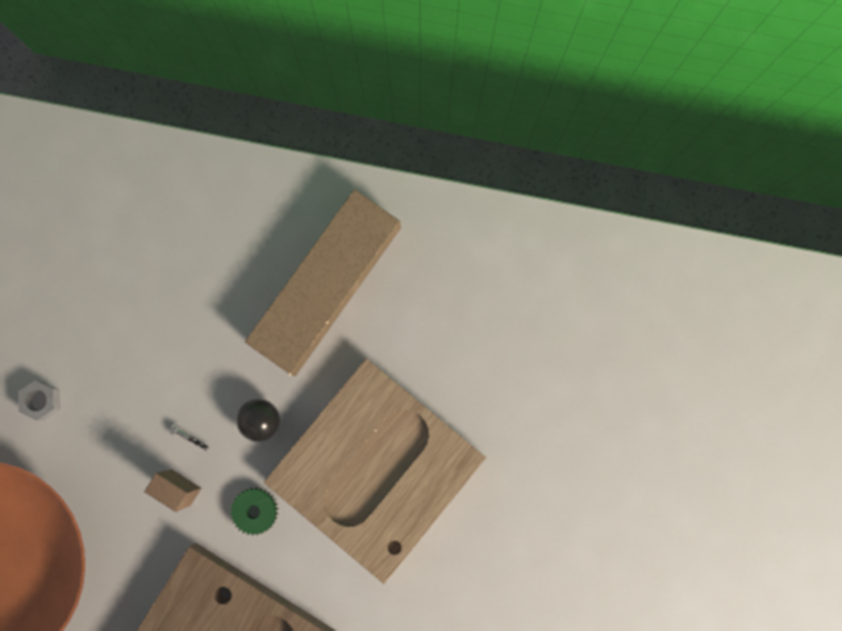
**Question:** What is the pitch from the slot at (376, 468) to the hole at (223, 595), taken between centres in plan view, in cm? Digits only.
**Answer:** 17.6

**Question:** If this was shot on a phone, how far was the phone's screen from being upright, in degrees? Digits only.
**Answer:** 84

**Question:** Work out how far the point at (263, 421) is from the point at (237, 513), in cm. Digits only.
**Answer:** 9.1

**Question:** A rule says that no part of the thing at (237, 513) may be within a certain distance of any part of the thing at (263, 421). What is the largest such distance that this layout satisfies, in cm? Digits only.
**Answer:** 4.3

